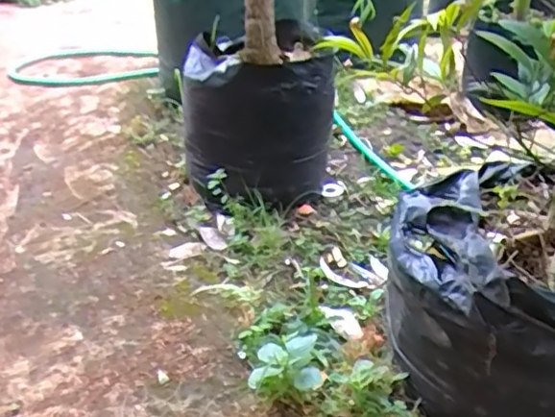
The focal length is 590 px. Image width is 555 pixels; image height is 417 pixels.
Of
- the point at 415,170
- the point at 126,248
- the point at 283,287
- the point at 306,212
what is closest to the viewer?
the point at 283,287

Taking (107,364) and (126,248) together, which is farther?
(126,248)

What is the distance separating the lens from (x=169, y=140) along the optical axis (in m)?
1.67

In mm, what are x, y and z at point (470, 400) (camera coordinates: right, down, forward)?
(234, 233, 721)

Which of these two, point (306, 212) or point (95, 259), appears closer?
point (95, 259)

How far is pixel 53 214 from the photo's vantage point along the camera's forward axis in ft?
4.09

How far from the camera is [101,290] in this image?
3.265ft

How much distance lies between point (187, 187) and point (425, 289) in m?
0.79

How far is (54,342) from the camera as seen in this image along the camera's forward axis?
0.89 m

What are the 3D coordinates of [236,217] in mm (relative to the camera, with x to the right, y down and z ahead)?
(-80, 18, 1161)

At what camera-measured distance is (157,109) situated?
1.87 m

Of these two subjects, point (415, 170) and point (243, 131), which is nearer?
point (243, 131)

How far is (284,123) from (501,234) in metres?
0.57

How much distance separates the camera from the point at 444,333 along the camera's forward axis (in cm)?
70.3

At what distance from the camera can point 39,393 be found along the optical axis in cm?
80.7

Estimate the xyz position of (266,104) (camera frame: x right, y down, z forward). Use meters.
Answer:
(-0.022, -0.203, 1.158)

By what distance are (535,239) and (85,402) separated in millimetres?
624

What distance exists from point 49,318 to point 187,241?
1.017 ft

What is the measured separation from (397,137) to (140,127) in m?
0.72

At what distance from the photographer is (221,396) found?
0.80 metres

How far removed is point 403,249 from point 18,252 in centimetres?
74.1

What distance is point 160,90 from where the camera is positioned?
1.92m

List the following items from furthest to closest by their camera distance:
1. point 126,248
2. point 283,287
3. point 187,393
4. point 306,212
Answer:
point 306,212 → point 126,248 → point 283,287 → point 187,393
